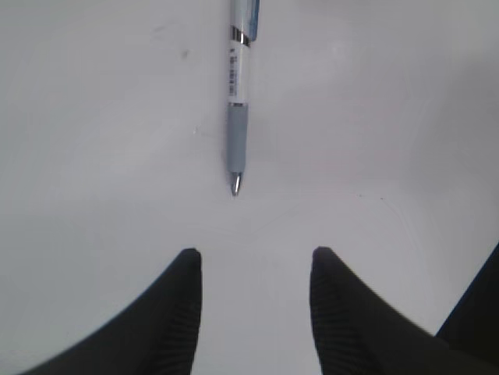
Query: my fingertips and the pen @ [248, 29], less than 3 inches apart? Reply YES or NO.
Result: NO
